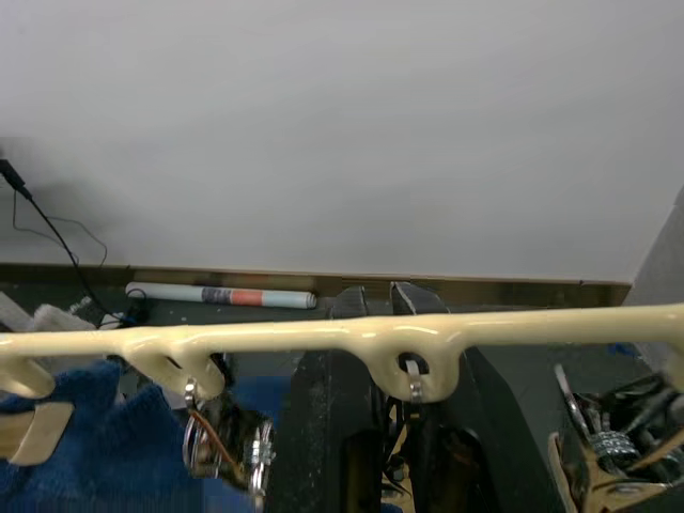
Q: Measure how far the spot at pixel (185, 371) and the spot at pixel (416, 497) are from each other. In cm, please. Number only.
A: 4
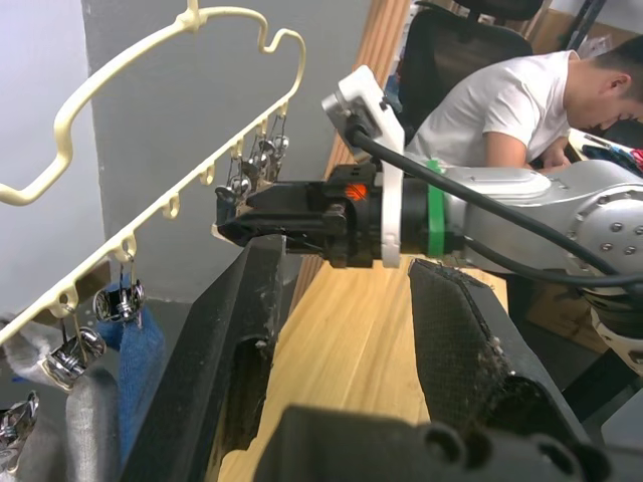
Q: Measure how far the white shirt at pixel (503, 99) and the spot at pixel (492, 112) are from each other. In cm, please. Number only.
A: 4
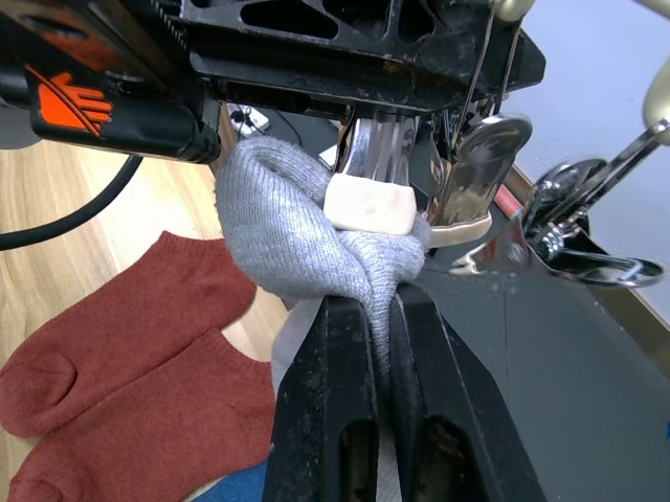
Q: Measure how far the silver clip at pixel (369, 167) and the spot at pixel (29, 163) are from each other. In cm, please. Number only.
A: 44
